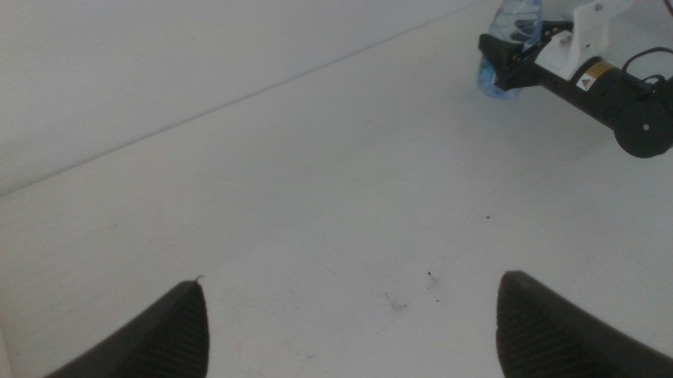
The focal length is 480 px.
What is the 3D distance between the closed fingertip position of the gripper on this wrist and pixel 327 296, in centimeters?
35.8

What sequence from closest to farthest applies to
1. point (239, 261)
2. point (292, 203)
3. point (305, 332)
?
point (305, 332) → point (239, 261) → point (292, 203)

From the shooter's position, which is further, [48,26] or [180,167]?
[180,167]

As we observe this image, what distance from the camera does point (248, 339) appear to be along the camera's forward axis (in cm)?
44.1

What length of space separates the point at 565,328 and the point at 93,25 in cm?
54.1

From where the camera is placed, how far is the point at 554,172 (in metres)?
0.570

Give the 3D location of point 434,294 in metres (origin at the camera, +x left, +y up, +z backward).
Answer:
(-0.096, -0.104, -0.469)

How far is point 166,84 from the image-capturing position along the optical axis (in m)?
0.591

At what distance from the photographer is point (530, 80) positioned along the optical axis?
56.9 cm

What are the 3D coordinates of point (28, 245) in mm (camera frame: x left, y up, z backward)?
(331, -60, -515)

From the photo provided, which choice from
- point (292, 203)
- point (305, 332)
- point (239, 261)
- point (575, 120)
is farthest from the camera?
point (575, 120)

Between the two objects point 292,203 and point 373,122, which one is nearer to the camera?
point 292,203

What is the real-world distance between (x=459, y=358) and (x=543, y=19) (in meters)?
0.388

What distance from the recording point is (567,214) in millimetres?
529

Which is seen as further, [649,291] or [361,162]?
[361,162]

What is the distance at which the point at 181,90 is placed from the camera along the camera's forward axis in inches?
23.98

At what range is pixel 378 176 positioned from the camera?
0.580 metres

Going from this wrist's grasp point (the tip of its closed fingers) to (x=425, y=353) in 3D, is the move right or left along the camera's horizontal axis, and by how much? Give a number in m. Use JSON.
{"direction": "right", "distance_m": 0.076}

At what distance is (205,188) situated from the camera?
1.856ft

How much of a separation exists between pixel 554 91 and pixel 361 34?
306 mm

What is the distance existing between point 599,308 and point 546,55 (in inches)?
10.95

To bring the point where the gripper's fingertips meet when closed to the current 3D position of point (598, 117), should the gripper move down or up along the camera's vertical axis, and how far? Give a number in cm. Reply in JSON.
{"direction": "up", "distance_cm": 10.7}

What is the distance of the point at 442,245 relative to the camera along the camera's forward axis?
50.8 centimetres

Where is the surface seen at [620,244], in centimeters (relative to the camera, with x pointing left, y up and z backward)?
(-29.9, -5.8, -50.3)

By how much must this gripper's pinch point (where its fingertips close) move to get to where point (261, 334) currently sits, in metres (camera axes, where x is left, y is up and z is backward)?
(0.074, -0.104, -0.325)

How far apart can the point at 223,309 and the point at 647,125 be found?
443 millimetres

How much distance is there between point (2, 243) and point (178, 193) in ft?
0.619
